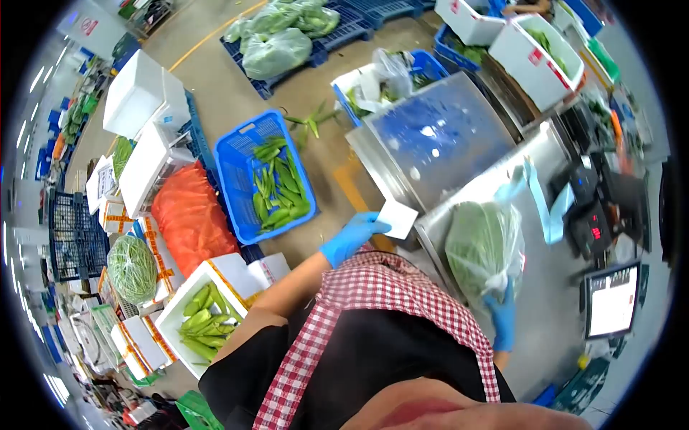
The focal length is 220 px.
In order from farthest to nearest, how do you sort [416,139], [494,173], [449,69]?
1. [449,69]
2. [416,139]
3. [494,173]

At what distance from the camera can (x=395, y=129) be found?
2.677 ft

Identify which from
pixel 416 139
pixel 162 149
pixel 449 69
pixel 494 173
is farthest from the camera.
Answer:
pixel 449 69

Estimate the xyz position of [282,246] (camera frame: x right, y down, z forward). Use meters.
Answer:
(-0.399, 0.235, 1.489)

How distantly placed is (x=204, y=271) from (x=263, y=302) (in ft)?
1.57

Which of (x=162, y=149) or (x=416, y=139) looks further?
(x=162, y=149)

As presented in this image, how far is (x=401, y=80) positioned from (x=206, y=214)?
1364 millimetres

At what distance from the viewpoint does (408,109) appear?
0.81 meters

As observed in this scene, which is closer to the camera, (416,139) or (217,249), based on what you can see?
(416,139)

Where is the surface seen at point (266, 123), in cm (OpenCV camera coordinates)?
(-44.1, -53.1, 118.8)

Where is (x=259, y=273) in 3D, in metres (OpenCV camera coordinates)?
(-0.352, 0.261, 0.891)

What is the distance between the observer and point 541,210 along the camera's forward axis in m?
0.53

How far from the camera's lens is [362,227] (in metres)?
0.41

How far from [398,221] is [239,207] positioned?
1.07m

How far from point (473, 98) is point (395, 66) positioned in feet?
1.69

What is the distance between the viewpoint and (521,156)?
1.860 feet

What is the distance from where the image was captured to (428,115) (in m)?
0.80

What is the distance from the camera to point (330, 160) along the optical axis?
4.889 feet

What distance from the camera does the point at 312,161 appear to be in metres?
1.49

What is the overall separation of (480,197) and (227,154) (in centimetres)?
136.9

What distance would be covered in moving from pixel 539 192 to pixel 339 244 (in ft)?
2.37

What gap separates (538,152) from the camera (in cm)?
57.6

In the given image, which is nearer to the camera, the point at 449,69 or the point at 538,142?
the point at 538,142
